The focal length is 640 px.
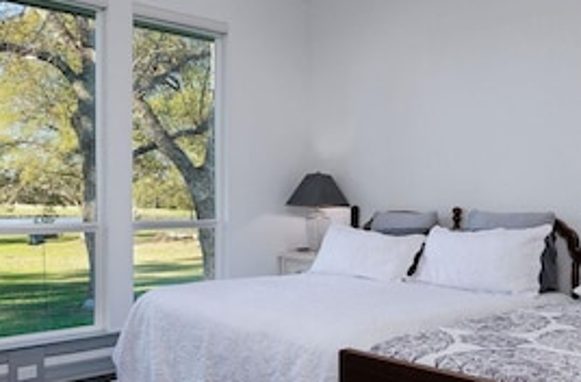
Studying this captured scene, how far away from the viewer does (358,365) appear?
8.08ft

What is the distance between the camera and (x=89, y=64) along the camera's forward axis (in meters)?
4.68

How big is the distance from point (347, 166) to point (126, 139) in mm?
1900

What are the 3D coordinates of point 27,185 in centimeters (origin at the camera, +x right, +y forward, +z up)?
(-177, 435, 3)

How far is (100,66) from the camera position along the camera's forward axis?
4.67m

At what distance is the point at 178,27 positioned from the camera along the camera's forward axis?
16.8 ft

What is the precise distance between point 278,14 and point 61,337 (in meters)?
3.24

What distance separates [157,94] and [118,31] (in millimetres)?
588

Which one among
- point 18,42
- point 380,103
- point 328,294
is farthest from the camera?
point 380,103

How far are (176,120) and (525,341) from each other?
3446 mm

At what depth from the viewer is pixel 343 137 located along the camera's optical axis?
220 inches

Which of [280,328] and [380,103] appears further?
[380,103]

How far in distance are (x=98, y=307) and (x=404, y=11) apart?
3.25 metres

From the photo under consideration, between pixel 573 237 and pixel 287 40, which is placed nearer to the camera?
pixel 573 237

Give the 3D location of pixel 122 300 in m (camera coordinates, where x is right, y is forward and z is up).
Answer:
(-1.22, 4.66, -0.80)

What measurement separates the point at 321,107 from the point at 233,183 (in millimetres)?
1113

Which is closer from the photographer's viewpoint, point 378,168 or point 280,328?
point 280,328

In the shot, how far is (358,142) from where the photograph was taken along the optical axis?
17.9 feet

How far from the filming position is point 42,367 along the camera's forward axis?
4285 mm

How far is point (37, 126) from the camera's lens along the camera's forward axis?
4.44m

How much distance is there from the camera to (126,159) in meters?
4.69

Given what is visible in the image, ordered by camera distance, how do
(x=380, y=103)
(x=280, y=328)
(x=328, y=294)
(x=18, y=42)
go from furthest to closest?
(x=380, y=103), (x=18, y=42), (x=328, y=294), (x=280, y=328)

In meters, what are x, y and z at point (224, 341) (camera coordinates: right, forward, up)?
(-0.34, 3.24, -0.77)
